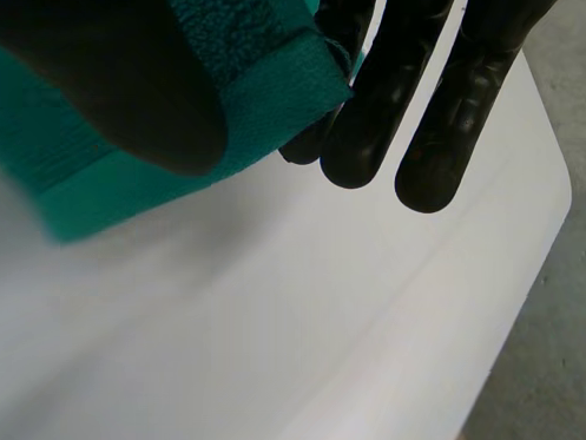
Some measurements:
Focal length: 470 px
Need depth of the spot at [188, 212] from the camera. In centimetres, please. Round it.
The camera is 24 centimetres from the spot at [188, 212].
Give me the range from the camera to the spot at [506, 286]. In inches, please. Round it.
It's 19 inches away.
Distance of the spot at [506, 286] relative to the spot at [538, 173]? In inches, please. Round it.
My estimate is 7 inches.
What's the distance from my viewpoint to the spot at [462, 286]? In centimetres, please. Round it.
Approximately 41 centimetres.
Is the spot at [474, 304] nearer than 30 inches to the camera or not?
yes
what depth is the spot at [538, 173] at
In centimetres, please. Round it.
Roughly 58 centimetres.
